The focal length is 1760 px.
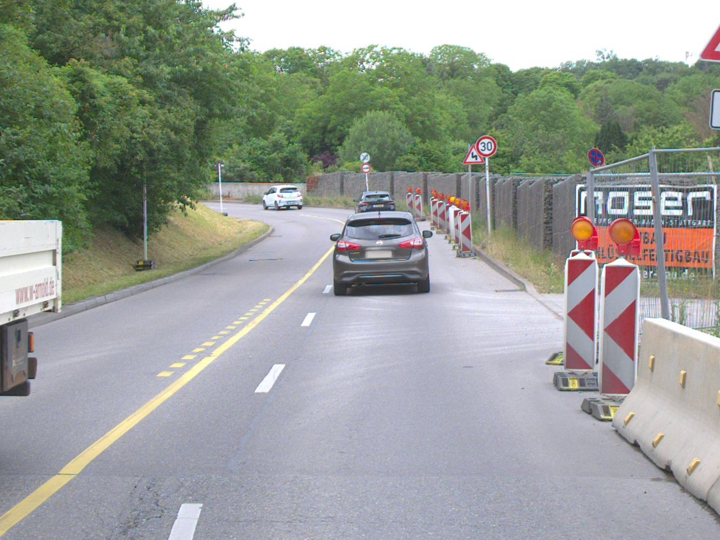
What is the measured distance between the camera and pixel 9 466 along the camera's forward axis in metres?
10.3

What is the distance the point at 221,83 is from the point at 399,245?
17.3 metres

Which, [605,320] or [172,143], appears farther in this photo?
[172,143]

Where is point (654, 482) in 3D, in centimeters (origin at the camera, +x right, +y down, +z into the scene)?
(178, 128, 1067)

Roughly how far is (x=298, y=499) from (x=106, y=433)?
3.22m

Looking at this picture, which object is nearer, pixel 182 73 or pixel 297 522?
pixel 297 522

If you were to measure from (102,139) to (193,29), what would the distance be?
8.62 metres

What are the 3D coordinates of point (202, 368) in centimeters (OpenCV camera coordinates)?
(-162, 101, 1804)

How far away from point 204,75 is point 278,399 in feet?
110

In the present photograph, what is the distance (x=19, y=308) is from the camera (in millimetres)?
9938

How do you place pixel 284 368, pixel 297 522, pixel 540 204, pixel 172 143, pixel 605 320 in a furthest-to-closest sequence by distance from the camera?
pixel 540 204 → pixel 172 143 → pixel 284 368 → pixel 605 320 → pixel 297 522

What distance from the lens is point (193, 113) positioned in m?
44.0

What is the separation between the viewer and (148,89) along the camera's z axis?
3843 centimetres

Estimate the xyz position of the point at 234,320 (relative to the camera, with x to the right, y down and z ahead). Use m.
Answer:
(-1.85, 0.74, 25.93)

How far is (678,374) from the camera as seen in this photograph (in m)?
11.9

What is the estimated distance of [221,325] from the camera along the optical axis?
81.0ft

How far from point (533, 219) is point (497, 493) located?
123 ft

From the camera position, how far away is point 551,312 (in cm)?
2648

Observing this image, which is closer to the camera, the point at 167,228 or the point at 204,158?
the point at 204,158

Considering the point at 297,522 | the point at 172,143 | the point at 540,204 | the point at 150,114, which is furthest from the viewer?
the point at 540,204

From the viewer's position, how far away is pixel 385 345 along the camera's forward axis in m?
21.0

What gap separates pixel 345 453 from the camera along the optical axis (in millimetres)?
11654

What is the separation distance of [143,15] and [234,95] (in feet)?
10.6
